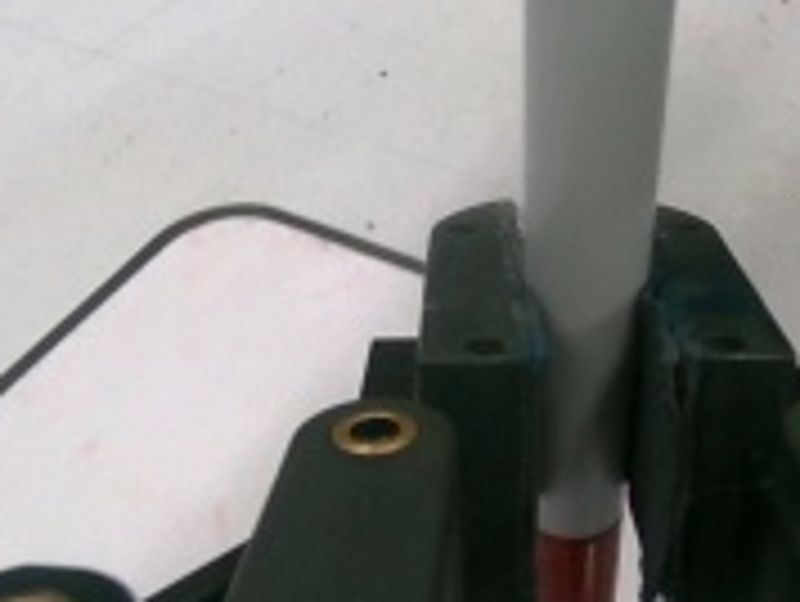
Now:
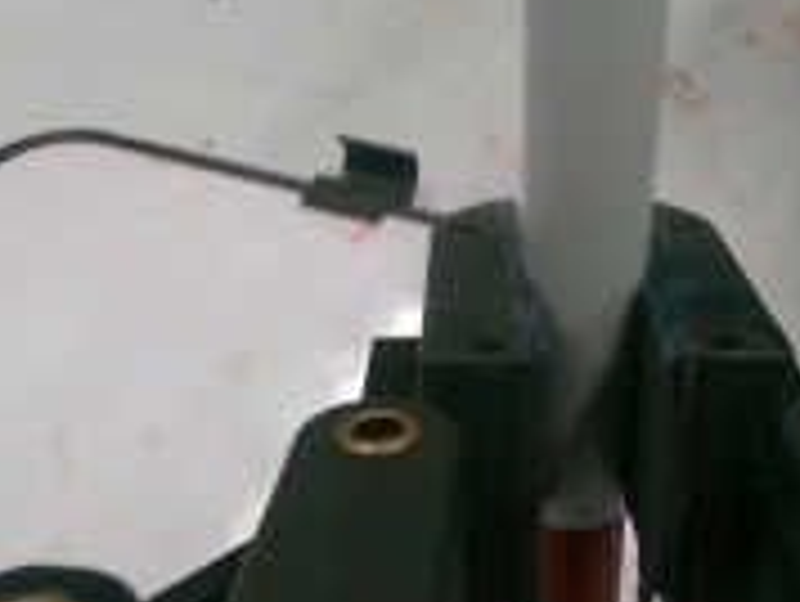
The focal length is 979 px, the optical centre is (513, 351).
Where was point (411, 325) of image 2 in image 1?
hidden
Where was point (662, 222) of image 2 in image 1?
on the gripper
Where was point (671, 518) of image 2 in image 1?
on the gripper
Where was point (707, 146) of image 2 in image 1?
out of view
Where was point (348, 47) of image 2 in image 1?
[506, 136]
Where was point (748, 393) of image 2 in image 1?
on the gripper
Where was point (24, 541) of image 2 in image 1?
out of view
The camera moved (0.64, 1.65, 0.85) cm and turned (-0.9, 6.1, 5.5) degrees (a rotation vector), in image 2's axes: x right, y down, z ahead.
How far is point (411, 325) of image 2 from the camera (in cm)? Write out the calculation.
Match in image 1: hidden, so can't triangulate
Estimated depth ~ 16.7 cm
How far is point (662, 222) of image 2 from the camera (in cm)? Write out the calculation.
Match in image 1: it moves with the camera, so can't triangulate
Estimated depth ~ 10.3 cm
